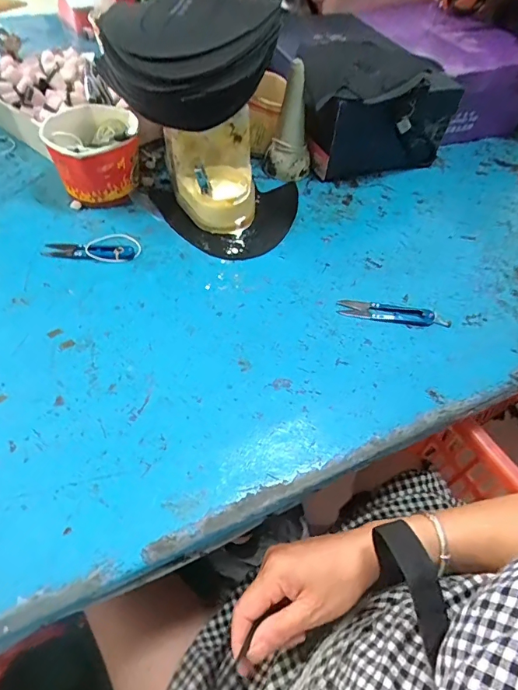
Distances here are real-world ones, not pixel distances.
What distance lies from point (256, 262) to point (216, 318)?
10.2 cm

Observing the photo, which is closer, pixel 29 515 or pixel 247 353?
pixel 29 515

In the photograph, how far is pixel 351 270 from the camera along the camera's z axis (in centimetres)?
54.0

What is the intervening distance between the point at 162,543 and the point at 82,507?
0.070 meters

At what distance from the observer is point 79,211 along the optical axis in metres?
0.563

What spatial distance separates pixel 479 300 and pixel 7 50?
80.8 cm

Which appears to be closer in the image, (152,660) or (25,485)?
(25,485)

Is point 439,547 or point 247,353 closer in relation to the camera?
point 439,547

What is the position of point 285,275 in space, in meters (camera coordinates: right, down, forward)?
(0.031, -0.083, 0.523)

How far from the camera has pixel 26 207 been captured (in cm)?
56.9

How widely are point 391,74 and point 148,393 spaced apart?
496 mm

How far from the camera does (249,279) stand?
0.510m

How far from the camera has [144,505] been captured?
349 mm

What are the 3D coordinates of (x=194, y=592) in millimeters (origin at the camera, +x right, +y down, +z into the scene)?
(-79, 306, 542)

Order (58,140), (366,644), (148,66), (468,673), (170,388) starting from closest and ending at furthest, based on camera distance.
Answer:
(468,673)
(366,644)
(170,388)
(148,66)
(58,140)

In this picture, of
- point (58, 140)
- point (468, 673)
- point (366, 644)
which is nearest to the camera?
point (468, 673)

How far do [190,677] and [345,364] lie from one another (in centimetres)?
32.7

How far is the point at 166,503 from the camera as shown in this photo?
351mm

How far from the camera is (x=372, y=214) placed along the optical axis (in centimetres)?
61.9

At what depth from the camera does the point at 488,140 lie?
0.814m

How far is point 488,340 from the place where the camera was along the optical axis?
492 millimetres

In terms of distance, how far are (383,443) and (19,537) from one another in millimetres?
308

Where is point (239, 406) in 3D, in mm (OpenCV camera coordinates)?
(-18, 58, 410)
